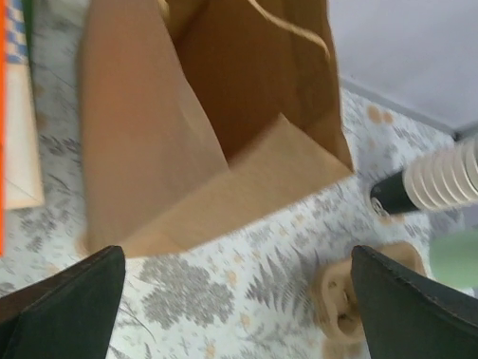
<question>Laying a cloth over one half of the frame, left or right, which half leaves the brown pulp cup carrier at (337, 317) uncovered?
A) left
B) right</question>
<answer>A)</answer>
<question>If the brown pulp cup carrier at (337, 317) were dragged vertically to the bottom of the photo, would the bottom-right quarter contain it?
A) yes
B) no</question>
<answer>A)</answer>
